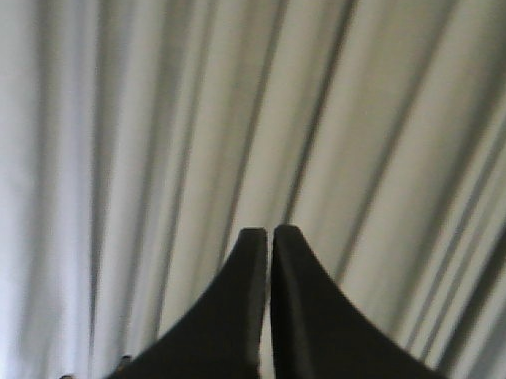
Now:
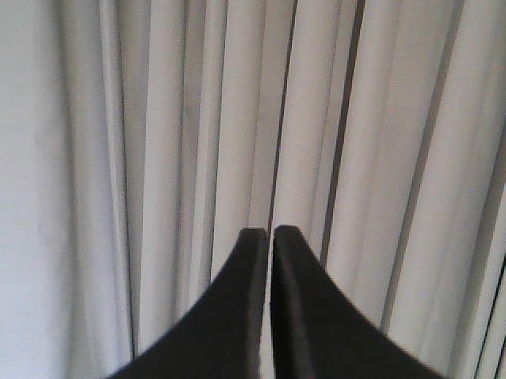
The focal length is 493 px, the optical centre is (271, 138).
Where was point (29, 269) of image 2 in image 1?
out of view
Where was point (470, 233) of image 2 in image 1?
[428, 218]
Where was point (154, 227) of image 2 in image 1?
[125, 182]
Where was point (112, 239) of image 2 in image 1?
[82, 189]
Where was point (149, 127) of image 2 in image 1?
[127, 85]
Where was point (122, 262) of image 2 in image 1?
[90, 212]
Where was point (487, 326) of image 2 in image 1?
[431, 303]
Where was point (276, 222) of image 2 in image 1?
[246, 190]
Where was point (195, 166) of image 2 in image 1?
[171, 127]
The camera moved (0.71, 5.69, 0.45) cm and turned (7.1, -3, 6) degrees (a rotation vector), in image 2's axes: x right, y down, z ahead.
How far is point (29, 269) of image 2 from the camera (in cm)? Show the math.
Match in image 1: out of view, so can't triangulate
Estimated depth ~ 82.4 cm
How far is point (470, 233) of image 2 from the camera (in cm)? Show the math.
Match in image 1: (428, 218)
Lens distortion: small
With the camera's turn undone = (428, 218) rotated by (-7.1, 3, -6) degrees = (473, 265)
Disparity in y = 265 - 233 = 32 px
Pixels from centre = 265 - 138 = 127 px
Depth = (focal length * move down - pixels from centre * move ahead) / disparity = (493 * 5.69 - 127 * 0.45) / 32 = (2805.17 - 57.15) / 32 = 2748.02 / 32 = 85.9 cm
